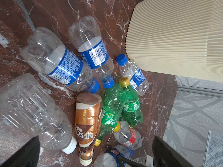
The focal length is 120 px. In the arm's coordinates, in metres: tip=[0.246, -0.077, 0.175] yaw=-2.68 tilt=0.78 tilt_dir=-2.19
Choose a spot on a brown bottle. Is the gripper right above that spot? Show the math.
Brown bottle: at (86, 125)
Spot straight below the gripper: (46, 106)
Offset right in the image: about 0.078 m
Offset up in the image: about -0.058 m
Image right, in the arm's axes = (cos(yaw), sin(yaw)) = (cos(-2.68), sin(-2.68)) = (-0.895, -0.445)
Image up, in the arm's axes = (-sin(yaw), cos(yaw)) = (0.445, -0.895)
Move = offset right * image right + offset up * image up = 0.078 * (-0.895, -0.445) + (-0.058) * (0.445, -0.895) = (-0.096, 0.017) m
Target = tip + move = (0.246, -0.077) + (-0.096, 0.017) = (0.150, -0.060) m
Length of the move = sqrt((-0.096)^2 + 0.017^2) = 0.097 m
Lined up (within 0.02 m)? 0.097 >= 0.02, so no
